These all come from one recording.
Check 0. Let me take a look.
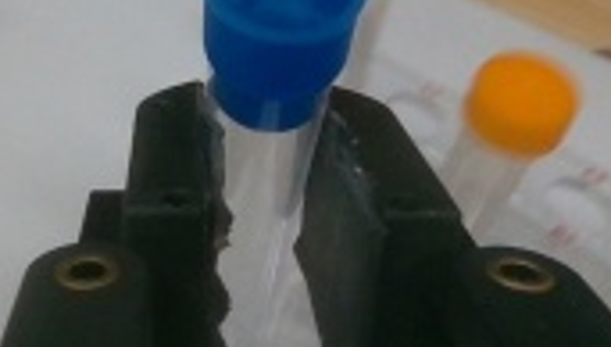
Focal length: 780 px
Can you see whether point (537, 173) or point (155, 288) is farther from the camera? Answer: Point (537, 173).
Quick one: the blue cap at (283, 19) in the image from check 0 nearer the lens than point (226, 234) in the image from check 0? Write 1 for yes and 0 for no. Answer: 1
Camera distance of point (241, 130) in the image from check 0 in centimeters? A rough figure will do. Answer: 8cm.
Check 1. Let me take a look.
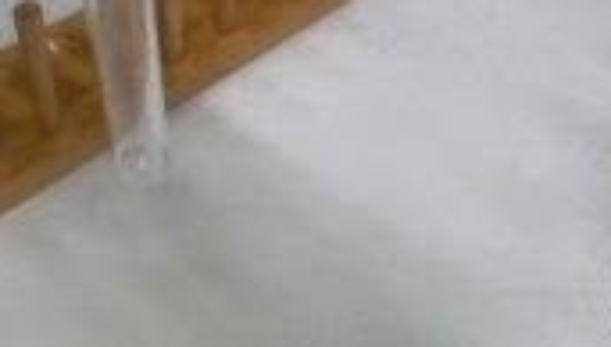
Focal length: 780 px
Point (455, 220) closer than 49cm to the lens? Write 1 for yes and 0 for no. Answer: 1
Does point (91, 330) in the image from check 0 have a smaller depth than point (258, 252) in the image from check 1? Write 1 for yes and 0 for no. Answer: 1
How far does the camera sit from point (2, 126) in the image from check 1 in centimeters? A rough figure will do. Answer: 28cm.
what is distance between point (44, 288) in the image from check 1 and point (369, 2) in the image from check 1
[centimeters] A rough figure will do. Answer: 21cm.
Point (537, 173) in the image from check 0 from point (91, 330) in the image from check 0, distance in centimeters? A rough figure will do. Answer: 18cm.
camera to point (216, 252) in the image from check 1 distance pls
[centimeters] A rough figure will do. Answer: 27cm.
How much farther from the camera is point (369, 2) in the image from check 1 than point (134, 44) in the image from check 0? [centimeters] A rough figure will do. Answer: 6cm.
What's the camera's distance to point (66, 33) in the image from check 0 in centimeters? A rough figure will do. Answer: 32cm.
